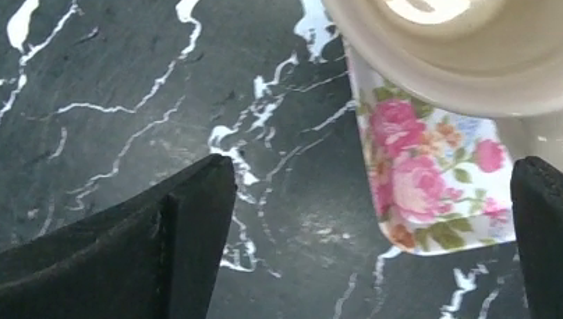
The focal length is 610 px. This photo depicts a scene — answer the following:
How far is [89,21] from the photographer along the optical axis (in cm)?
28.1

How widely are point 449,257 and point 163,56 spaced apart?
0.163 metres

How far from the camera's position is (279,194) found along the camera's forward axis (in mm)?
291

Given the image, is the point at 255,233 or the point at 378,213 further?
the point at 255,233

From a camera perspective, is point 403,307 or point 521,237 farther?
point 403,307

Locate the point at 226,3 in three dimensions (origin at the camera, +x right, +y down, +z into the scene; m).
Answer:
(-0.024, -0.070, 0.273)

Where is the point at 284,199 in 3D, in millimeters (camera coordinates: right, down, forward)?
(3, 19, 292)

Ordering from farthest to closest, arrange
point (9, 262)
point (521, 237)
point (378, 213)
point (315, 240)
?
point (315, 240), point (378, 213), point (521, 237), point (9, 262)

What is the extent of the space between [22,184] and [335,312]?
155mm

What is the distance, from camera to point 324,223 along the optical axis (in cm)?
29.3

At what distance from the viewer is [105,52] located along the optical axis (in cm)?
28.3

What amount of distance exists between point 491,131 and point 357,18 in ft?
0.518

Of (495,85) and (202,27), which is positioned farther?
(202,27)

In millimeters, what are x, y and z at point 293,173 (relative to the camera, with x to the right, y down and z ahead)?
(6, 6, 288)

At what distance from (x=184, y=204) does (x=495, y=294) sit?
0.219 m

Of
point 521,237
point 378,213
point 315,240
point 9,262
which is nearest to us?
point 9,262

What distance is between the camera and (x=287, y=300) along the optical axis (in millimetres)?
304

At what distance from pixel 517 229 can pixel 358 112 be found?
0.132 metres

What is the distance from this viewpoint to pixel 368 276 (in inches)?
11.70

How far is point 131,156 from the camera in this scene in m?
0.294

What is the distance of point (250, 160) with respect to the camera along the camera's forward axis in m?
0.289

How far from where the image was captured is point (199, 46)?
0.914 ft
